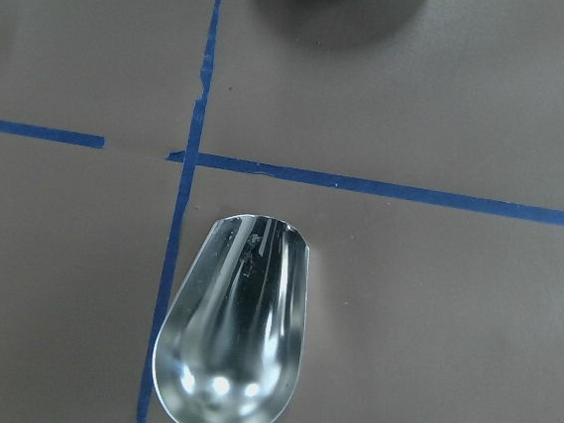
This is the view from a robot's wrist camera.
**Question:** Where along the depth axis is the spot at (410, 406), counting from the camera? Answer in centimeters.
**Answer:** About 32.5 centimeters.

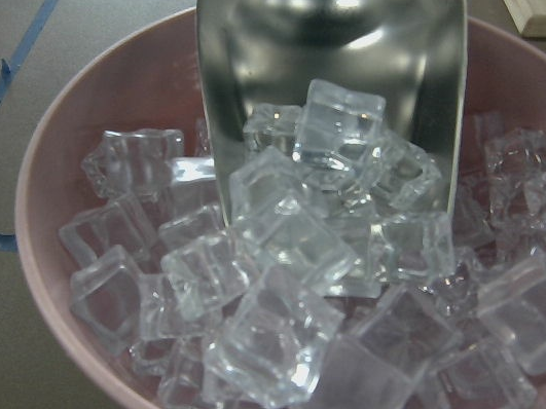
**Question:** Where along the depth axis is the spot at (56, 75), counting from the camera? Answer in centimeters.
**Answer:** About 31.8 centimeters.

